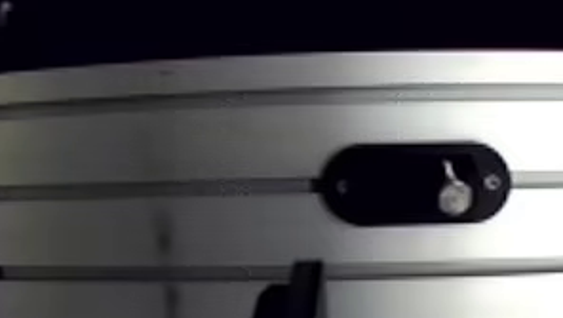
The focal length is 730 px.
Is the black oval holder seen at (373, 185) narrow enough to fit between gripper fingers opened all the way to 2 cm?
1) No
2) Yes
-> 1
Which way, right or left, should the black oval holder seen at (373, 185) be shifted to be centred horizontally in the image?
1) left
2) right
-> 1
